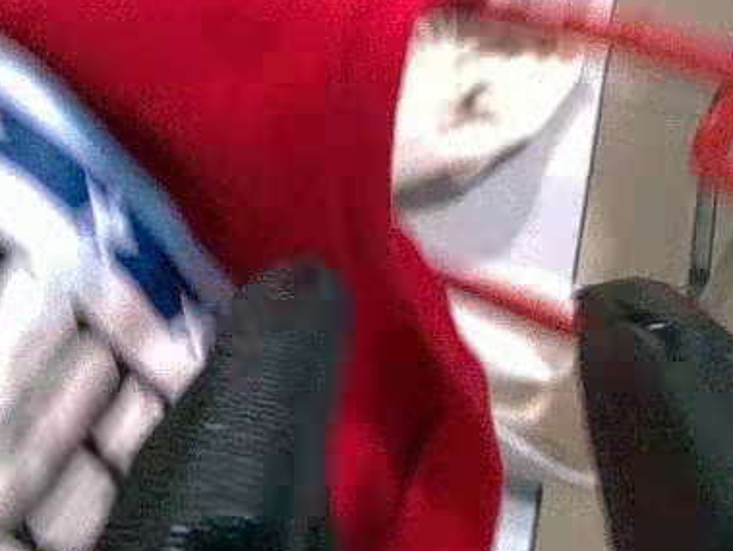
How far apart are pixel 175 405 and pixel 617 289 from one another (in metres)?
0.053

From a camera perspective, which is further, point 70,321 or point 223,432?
point 70,321

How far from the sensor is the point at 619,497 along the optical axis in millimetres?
80

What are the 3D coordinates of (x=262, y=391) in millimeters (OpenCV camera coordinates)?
(-9, 10, 69)

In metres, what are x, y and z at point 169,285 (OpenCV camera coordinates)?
(-0.034, 0.002, 0.138)

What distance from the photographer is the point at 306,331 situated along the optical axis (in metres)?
0.080

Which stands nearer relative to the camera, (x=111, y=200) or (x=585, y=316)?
(x=585, y=316)

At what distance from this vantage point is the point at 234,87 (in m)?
0.118

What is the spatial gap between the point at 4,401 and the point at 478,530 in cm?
9.7

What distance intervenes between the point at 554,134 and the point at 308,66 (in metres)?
0.253

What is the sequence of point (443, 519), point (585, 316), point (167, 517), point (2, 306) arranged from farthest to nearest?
point (443, 519) → point (2, 306) → point (585, 316) → point (167, 517)

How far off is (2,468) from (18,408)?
1.1 cm

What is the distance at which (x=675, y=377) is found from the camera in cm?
7.2

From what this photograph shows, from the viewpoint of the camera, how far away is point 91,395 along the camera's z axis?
136mm

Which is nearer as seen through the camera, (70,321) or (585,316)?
(585,316)

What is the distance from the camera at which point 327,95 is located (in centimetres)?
11.6

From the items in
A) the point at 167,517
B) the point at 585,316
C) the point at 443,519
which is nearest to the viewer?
the point at 167,517

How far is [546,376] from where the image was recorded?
0.261 m

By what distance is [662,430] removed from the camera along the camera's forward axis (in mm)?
71

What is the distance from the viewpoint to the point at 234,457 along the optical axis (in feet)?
0.207

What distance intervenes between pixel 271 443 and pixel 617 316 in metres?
0.043

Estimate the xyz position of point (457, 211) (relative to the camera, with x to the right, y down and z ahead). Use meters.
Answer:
(0.038, -0.027, 0.327)

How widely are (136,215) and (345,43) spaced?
4.7 centimetres
